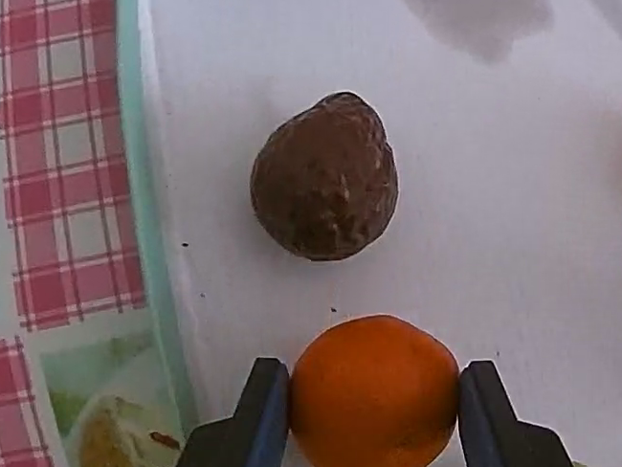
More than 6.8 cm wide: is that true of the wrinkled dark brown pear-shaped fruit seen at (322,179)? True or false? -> False.
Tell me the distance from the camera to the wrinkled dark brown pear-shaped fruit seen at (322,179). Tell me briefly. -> Roughly 12.6 cm from the viewpoint.
